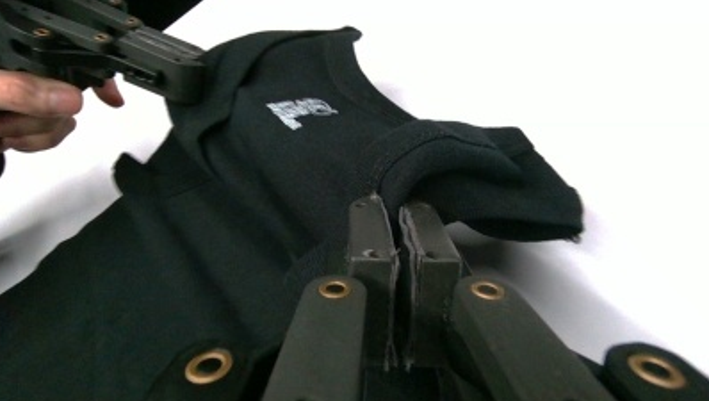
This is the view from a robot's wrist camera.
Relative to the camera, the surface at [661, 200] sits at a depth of 6.5 inches.
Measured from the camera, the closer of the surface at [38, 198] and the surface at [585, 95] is the surface at [585, 95].
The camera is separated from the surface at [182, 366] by 2.1 inches.
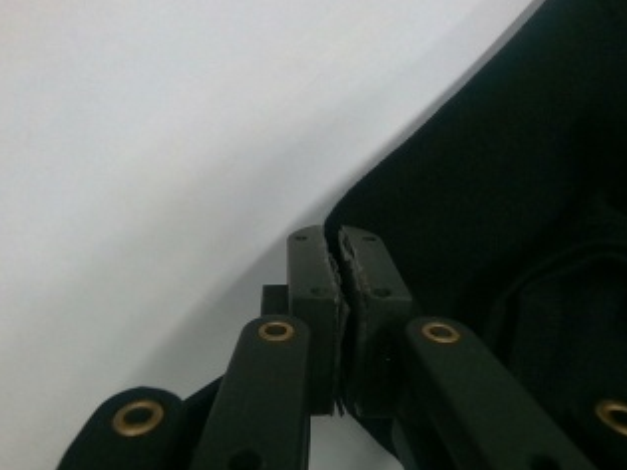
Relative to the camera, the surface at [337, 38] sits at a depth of 7.5 inches.
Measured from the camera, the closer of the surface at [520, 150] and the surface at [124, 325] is the surface at [124, 325].
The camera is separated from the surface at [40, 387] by 5.3 inches.
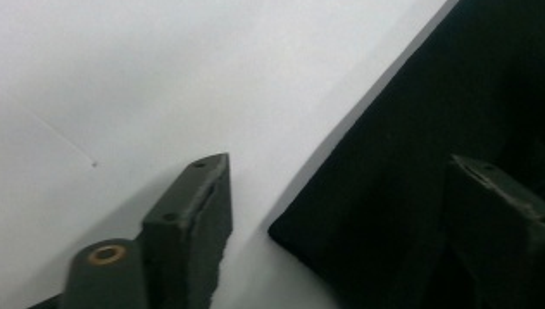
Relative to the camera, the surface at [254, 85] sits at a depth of 5.1 inches.
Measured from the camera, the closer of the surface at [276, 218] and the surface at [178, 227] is the surface at [178, 227].
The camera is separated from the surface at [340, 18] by 6.0 inches.
